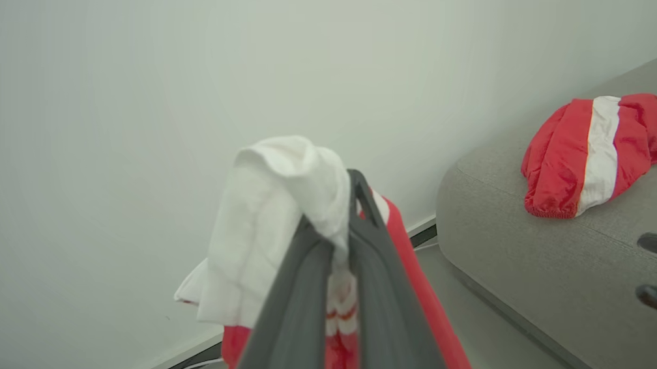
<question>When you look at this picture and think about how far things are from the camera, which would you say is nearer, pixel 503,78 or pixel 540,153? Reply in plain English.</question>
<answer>Pixel 540,153.</answer>
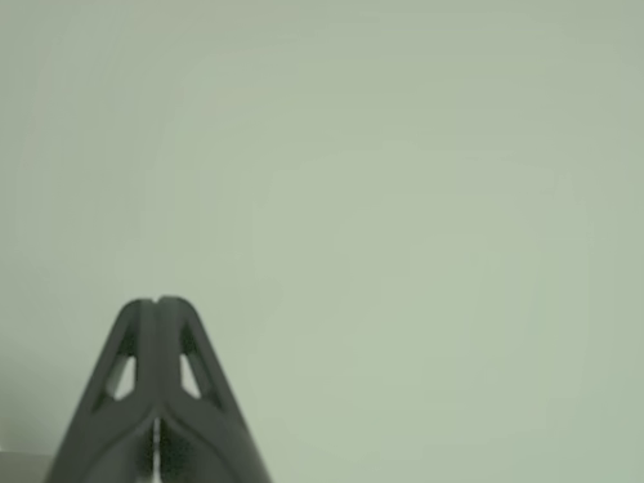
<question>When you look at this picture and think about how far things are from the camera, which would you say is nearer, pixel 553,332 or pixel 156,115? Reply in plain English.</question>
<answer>Pixel 156,115.</answer>
